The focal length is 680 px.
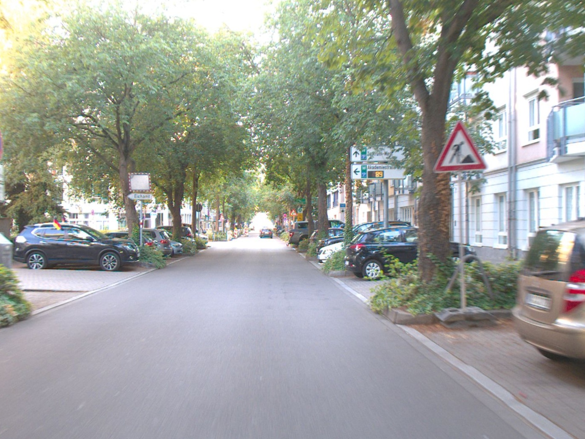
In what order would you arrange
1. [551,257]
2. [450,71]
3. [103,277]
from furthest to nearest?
[103,277] > [450,71] > [551,257]

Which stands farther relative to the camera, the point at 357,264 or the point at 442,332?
the point at 357,264

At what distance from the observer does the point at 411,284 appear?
40.3ft

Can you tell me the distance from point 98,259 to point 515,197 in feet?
50.0

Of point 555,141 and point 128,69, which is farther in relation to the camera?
point 128,69

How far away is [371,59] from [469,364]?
584cm

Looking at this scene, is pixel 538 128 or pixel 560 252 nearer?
pixel 560 252

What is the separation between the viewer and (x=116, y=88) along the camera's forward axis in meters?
24.4

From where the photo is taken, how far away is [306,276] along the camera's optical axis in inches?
866

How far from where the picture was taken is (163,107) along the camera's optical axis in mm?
27084

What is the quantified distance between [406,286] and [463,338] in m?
2.48

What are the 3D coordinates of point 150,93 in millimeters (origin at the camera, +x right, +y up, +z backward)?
(-5385, 4552, -25784)

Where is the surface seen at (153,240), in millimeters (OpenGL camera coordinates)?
(-6330, -938, -31046)

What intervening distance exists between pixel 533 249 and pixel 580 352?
1.42 metres

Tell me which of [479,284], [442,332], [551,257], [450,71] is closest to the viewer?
[551,257]

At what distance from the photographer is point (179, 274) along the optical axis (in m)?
23.1

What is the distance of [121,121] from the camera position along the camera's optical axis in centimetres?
2729

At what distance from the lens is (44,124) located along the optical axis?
2363 cm

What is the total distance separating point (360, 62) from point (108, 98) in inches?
558

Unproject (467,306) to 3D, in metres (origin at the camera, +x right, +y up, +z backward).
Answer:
(2.72, -1.28, -10.67)

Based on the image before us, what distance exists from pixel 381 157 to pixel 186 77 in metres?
10.1

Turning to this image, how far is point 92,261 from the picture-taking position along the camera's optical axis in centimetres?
2544

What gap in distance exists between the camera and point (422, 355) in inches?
331
